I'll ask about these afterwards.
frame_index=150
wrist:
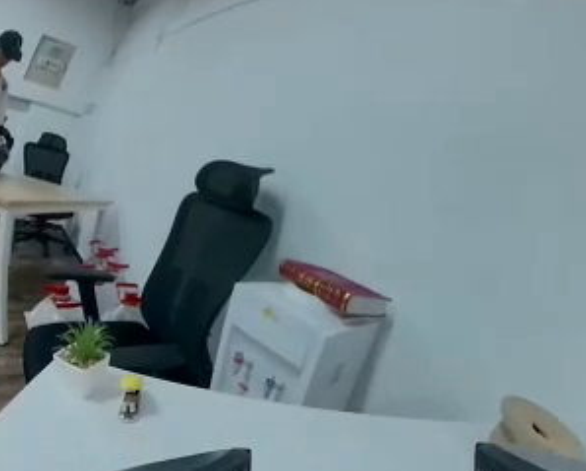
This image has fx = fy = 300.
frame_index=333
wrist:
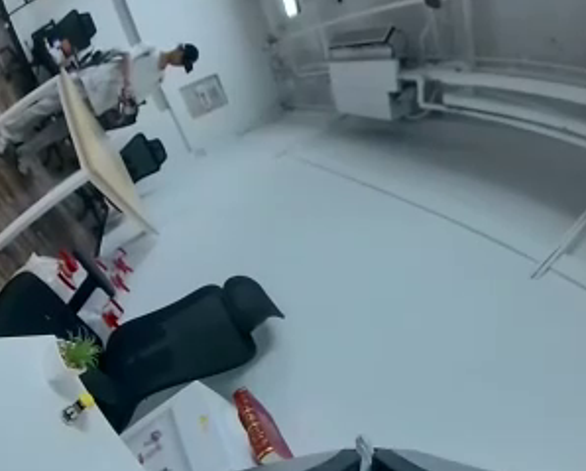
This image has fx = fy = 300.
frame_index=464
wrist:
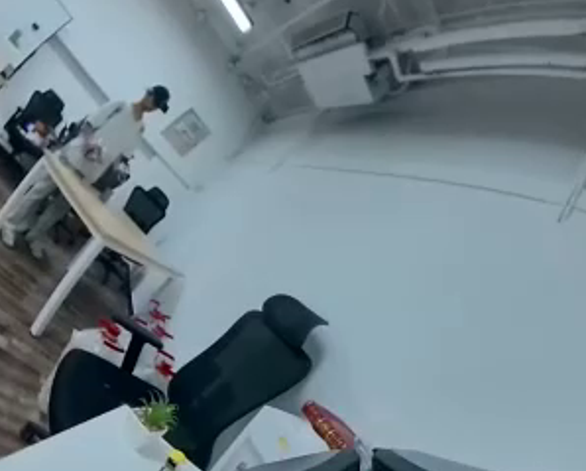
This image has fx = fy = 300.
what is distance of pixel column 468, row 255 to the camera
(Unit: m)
1.091 m
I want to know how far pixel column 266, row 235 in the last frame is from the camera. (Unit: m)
2.252 m
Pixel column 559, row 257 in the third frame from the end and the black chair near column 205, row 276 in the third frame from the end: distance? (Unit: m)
1.034 m
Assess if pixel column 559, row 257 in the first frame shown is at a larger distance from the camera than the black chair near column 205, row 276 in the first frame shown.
No
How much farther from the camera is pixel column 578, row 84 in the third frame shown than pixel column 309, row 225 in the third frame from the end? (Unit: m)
0.468 m
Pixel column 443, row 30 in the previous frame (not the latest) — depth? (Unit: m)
2.154 m
